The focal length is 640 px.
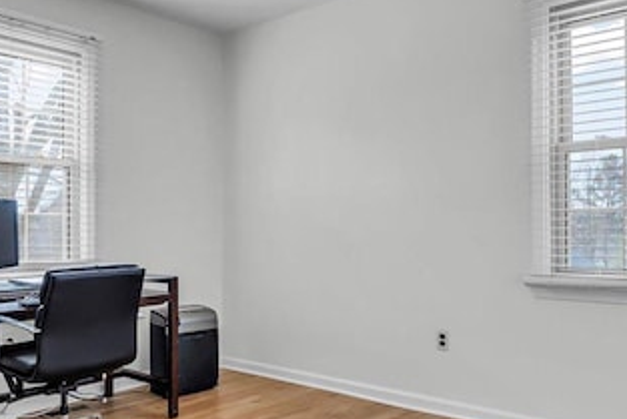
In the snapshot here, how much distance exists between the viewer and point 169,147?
15.1 ft

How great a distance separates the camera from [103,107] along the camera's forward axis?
164 inches

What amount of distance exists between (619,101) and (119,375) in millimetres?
3211

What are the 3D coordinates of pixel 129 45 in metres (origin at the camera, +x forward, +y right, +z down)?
(4.36, -1.27, -1.13)

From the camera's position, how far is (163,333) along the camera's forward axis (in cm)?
413

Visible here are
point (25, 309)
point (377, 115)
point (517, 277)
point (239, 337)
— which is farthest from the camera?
point (239, 337)

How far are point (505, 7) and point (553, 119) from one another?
2.25 ft

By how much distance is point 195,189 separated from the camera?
15.8 ft

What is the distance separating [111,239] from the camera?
417 cm

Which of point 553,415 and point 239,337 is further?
point 239,337

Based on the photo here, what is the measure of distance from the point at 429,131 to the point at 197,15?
6.38ft

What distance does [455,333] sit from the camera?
3.71 metres

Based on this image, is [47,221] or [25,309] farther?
[47,221]

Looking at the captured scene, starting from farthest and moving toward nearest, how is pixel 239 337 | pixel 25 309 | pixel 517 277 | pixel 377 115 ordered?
pixel 239 337 → pixel 377 115 → pixel 517 277 → pixel 25 309

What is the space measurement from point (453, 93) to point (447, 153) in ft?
1.14

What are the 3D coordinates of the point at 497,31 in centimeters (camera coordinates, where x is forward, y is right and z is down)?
(357, 101, -98)

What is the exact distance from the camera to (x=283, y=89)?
4.67m

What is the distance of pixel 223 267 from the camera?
16.5ft

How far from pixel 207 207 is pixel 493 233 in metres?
2.27

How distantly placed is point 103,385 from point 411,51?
9.47 feet

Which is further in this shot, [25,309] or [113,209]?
[113,209]

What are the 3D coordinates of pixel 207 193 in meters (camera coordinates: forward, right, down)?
(4.92, -0.83, -0.12)

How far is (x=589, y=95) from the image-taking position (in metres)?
3.27
